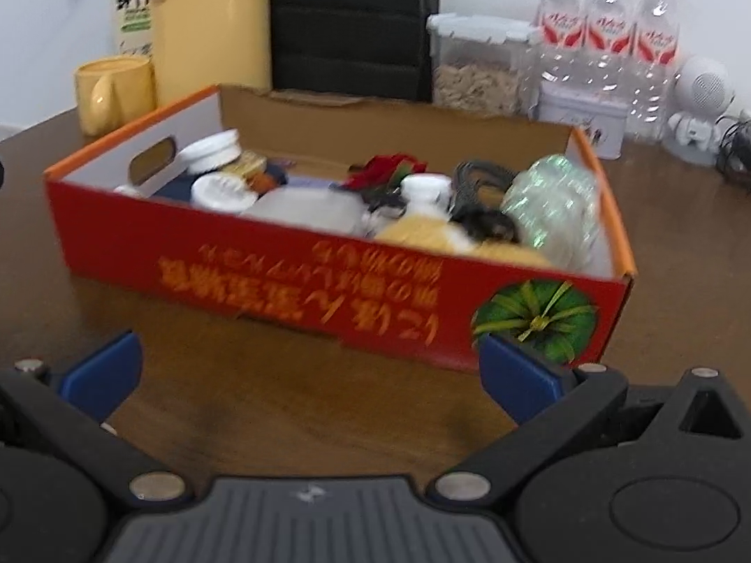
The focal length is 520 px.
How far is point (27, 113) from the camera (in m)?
1.067
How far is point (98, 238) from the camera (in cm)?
29.1
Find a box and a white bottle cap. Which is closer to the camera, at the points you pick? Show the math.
Box: at (395, 301), depth ≈ 23.8 cm
White bottle cap: at (205, 156), depth ≈ 33.9 cm
Compare the depths: 23.8 < 33.9
Closer: box
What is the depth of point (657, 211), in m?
0.406
